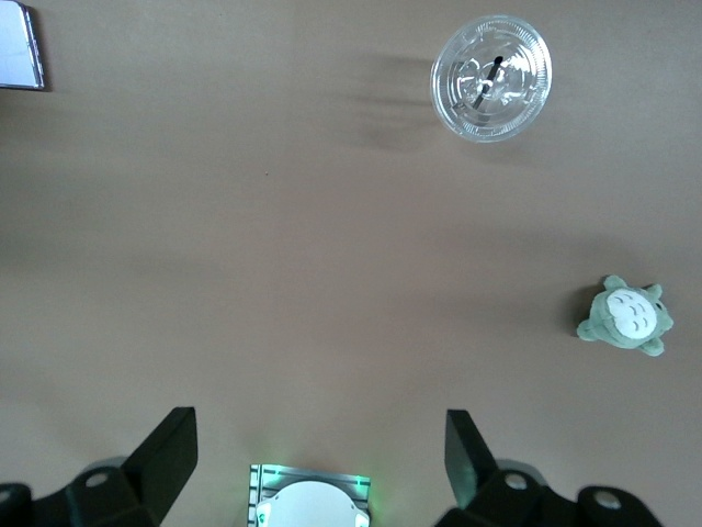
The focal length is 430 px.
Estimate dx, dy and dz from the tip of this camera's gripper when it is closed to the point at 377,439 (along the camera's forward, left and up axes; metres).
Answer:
(0.498, -0.048, -0.213)

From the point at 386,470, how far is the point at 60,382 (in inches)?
20.66

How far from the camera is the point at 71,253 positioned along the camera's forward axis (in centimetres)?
56.8

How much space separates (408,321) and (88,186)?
0.454 metres

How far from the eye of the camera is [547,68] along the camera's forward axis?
344 millimetres

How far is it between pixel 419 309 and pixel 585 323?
0.221 metres

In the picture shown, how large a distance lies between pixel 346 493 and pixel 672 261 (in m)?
0.585

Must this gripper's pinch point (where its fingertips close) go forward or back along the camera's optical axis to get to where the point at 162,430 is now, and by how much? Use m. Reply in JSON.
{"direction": "back", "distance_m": 0.035}

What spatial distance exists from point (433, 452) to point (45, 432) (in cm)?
62.3

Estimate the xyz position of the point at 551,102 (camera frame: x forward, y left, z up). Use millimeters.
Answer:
(487, -228, 188)

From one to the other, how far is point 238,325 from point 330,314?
132 mm

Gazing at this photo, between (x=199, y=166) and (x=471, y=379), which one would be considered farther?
(x=471, y=379)

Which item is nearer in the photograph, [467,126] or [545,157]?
[467,126]

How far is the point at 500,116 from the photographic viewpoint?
36.1 cm

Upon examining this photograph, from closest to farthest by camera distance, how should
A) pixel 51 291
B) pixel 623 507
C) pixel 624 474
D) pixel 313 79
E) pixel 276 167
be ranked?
pixel 623 507, pixel 313 79, pixel 276 167, pixel 51 291, pixel 624 474

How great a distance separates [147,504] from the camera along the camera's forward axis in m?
0.115

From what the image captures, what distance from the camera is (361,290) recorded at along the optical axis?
575mm

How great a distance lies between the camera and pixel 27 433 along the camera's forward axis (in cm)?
67.7

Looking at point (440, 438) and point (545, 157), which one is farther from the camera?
point (440, 438)

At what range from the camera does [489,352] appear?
0.603 meters

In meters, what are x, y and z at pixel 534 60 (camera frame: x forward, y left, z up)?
(0.342, -0.147, 0.166)

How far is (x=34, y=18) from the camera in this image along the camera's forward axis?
473mm

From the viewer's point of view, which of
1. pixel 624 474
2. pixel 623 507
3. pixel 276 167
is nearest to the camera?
pixel 623 507

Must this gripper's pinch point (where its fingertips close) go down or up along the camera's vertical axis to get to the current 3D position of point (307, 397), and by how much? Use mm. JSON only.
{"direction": "down", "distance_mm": 140}

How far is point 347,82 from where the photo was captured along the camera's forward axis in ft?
1.594

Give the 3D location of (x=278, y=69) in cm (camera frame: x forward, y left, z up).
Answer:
(48.3, 8.7, 22.3)

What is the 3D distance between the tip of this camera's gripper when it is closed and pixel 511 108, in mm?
310
